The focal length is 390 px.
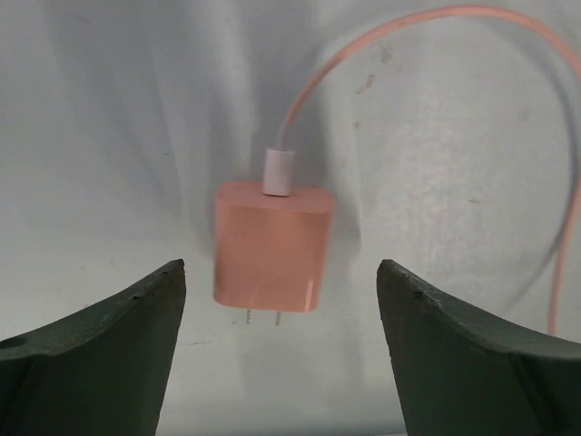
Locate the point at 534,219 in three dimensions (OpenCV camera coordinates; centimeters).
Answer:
(10.2, 0.1, 16.5)

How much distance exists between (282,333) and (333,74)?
4.60 inches

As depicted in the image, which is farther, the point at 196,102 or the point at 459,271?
the point at 459,271

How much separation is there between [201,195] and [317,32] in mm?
75

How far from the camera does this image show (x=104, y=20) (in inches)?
5.20

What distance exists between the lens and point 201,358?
19.0 cm

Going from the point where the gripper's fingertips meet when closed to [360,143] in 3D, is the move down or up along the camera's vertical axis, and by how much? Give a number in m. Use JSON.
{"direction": "up", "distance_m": 0.048}

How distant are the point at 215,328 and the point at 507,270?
0.443 ft

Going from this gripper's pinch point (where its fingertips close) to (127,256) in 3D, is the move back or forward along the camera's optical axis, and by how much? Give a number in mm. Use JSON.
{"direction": "forward", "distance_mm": 19}

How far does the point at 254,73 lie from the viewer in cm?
14.0

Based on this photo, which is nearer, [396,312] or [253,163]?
[396,312]

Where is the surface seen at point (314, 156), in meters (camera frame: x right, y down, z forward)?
(0.009, -0.024, 0.152)

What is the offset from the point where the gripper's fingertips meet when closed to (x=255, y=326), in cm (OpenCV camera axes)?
(-1.2, 3.2, 3.4)

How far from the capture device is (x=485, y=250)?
170mm

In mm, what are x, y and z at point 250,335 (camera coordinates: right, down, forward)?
(-19, 56, 185)

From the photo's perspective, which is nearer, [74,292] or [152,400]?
[152,400]

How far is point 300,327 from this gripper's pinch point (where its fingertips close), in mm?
48

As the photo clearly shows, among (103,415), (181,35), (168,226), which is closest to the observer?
(103,415)

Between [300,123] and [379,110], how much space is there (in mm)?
30

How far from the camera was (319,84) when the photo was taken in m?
0.142

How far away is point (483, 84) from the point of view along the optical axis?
0.143 meters

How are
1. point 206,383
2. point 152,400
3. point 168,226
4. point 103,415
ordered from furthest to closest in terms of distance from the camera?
1. point 206,383
2. point 168,226
3. point 152,400
4. point 103,415

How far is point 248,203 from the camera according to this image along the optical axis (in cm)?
13.2

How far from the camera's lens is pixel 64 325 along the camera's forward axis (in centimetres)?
8.3

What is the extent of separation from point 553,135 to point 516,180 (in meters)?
0.021

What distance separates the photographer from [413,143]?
151mm

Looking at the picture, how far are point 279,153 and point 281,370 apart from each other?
4.49 inches
